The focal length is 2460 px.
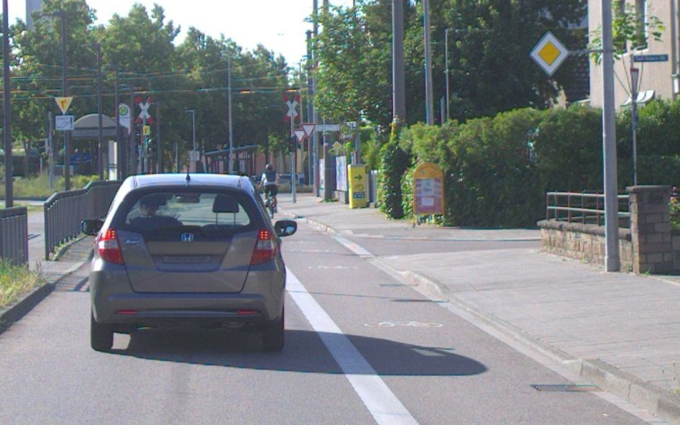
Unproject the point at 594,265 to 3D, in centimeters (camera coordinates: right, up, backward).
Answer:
(348, -72, -3392)

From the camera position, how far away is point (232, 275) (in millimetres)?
19943

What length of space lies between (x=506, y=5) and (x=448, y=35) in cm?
194

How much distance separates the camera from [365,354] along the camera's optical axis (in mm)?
20695

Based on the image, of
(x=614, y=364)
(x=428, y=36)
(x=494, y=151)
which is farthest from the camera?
(x=428, y=36)

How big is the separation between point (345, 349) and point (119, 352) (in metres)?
2.05

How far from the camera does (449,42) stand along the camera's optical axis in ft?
236

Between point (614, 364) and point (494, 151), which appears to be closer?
point (614, 364)

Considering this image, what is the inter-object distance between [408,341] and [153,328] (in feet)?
9.22

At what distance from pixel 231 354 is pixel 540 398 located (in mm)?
3926

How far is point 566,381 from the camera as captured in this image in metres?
18.3

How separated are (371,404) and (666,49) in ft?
148

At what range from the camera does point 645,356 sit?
19.0 m

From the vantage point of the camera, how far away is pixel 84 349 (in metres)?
20.9

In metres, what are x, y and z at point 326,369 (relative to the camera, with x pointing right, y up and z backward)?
(-0.10, -1.23, -19.33)

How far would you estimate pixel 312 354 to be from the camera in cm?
2037

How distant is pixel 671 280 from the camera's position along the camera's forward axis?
29.4 m

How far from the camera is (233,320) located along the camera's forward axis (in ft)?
65.8

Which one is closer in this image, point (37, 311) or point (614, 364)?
point (614, 364)

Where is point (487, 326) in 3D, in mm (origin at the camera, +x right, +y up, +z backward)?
(1471, -1120, -24620)

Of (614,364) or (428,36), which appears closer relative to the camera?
(614,364)

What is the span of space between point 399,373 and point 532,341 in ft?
12.7

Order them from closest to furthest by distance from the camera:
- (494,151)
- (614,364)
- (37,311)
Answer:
(614,364) < (37,311) < (494,151)
